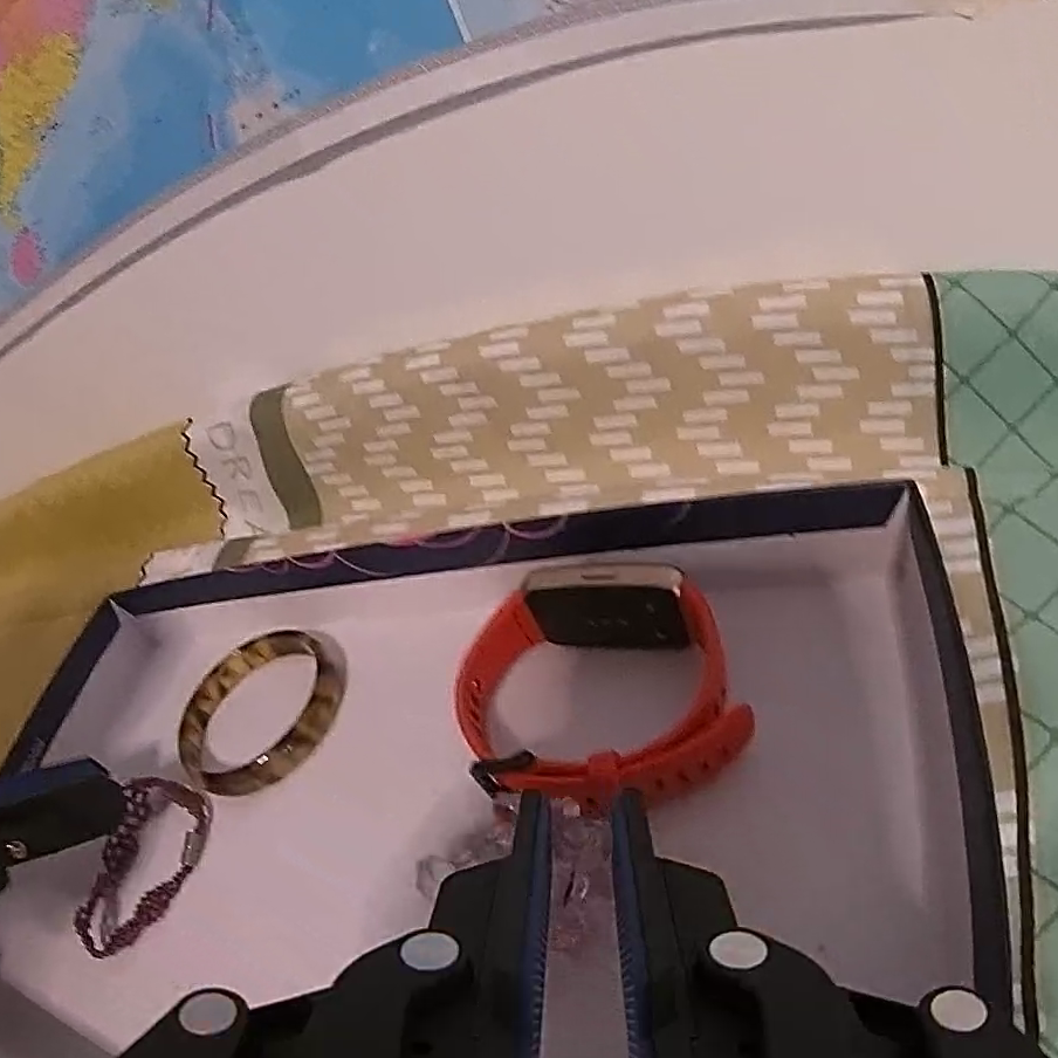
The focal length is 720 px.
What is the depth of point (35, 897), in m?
0.19
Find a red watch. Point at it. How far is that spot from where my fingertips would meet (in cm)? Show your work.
Where the fingertips would meet: pixel (581, 829), depth: about 12.9 cm
Red watch: pixel (583, 604), depth: about 18.4 cm
Ahead = object depth - fingertip depth = 18.4 - 12.9 = 5.5 cm
Right of the fingertips: about 0.1 cm
Down from the fingertips: about -4.3 cm
Total distance = sqrt(ahead^2 + right^2 + down^2) = sqrt(5.5^2 + 0.1^2 + (-4.3)^2) = 7.0 cm
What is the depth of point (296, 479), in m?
0.32
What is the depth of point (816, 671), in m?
0.17
